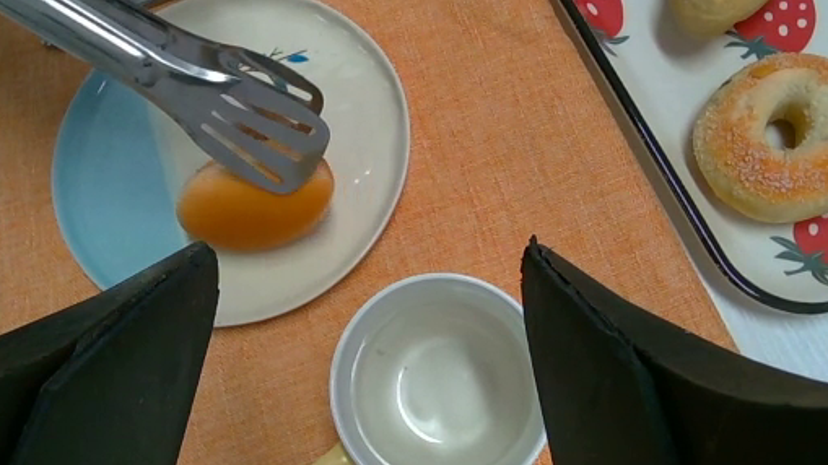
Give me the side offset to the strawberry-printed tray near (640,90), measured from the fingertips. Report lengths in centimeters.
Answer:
14.7 centimetres right, roughly.
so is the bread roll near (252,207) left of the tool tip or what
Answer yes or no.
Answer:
yes
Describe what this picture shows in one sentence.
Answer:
Metal tongs are over an orange-brown roll on a blue and white plate, with an empty white container and a strawberry-patterned tray of bread nearby on an orange cloth, and two black gripper fingers at the bottom.
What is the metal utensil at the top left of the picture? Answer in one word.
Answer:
Tongs
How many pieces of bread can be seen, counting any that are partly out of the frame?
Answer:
There are three pieces of bread in view.
